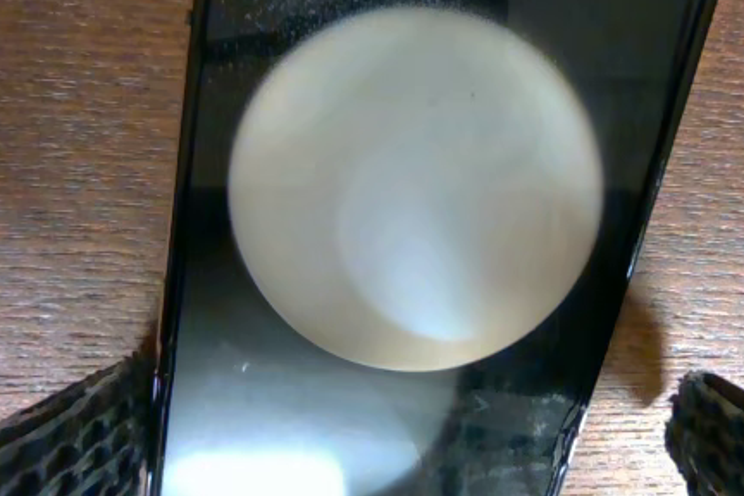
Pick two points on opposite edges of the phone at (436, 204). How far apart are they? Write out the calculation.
Real span ≈ 7.7 cm
Endpoints: (178, 180), (644, 224)
Span in the image = √((644 - 178)² + (224 - 180)²) = 468 px
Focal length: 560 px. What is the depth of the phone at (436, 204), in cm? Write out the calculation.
Distance = focal length · real span / span in the image = 560 · 7.7 / 468 = 9.2 cm
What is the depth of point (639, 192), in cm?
9.3
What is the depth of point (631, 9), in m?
0.085
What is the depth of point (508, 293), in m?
0.093
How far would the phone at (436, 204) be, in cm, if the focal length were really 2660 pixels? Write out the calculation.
Distance = focal length · real span / span in the image = 2660 · 7.7 / 468 = 43.8 cm
